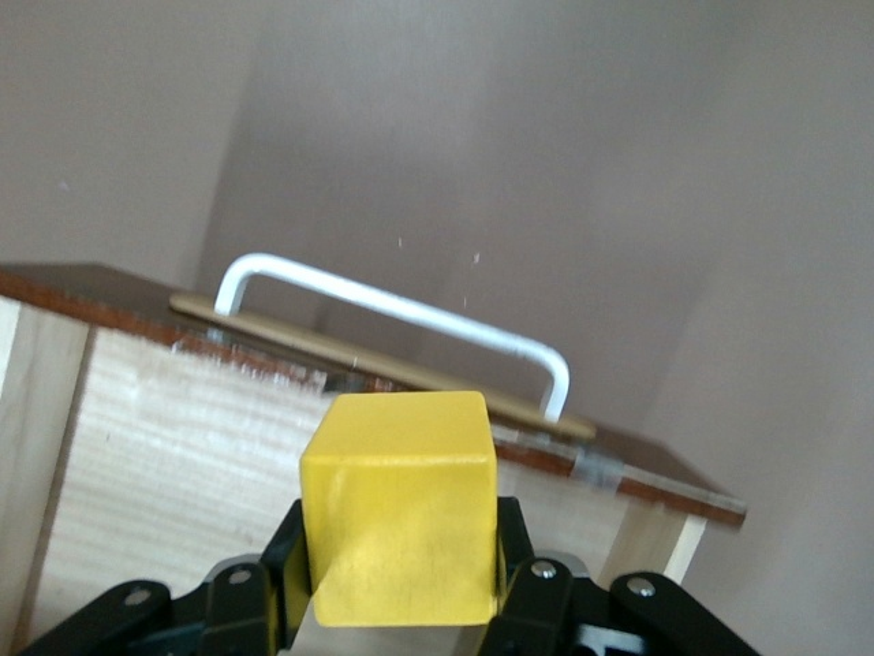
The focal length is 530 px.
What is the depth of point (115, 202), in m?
0.368
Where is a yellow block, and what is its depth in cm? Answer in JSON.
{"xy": [399, 468], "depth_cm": 13.4}
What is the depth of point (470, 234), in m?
0.377
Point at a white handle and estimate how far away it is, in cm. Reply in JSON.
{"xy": [250, 265], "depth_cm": 23.3}
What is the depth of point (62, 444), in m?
0.276
